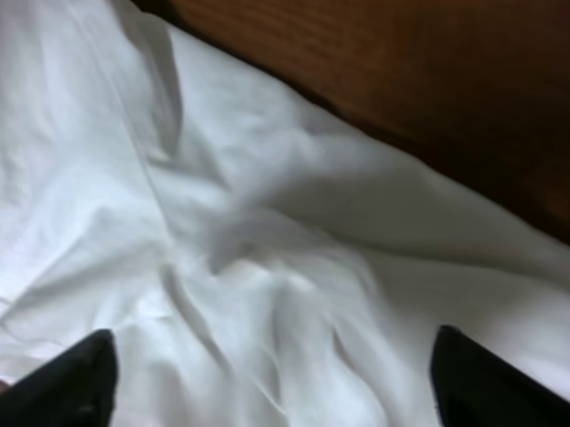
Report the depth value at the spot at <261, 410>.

19.0 centimeters

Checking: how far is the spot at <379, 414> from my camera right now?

18.0 centimeters

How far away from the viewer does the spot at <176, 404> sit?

20.3 centimeters

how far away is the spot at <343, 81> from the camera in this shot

19.5 centimeters

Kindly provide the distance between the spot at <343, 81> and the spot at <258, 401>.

15.3 centimeters

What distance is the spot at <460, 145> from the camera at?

18.5 centimeters

